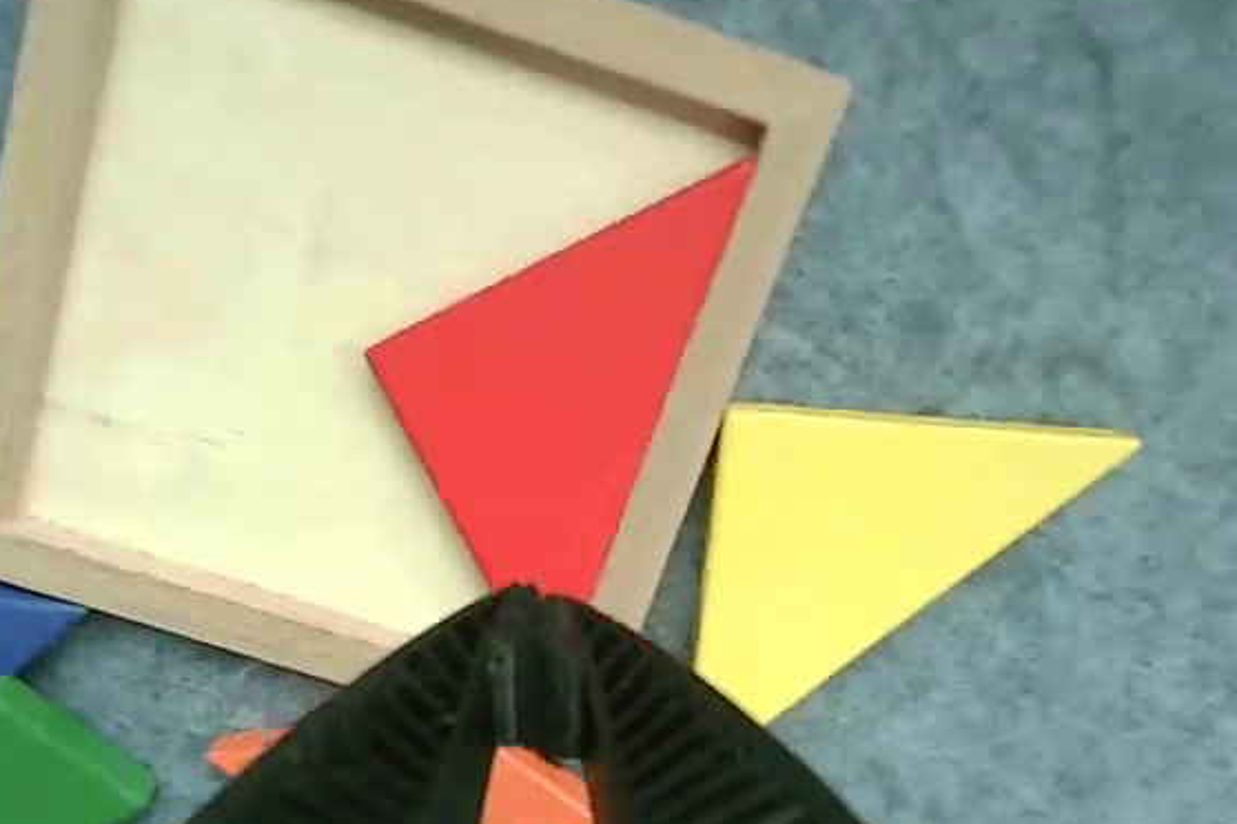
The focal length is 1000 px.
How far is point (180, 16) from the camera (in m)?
0.156
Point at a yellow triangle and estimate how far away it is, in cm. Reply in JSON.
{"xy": [870, 519], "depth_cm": 16.7}
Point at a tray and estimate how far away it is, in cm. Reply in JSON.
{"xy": [27, 229], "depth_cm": 15.9}
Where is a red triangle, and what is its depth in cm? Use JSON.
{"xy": [561, 395], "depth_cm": 16.2}
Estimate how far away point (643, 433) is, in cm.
16.3
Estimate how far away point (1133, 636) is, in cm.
17.9
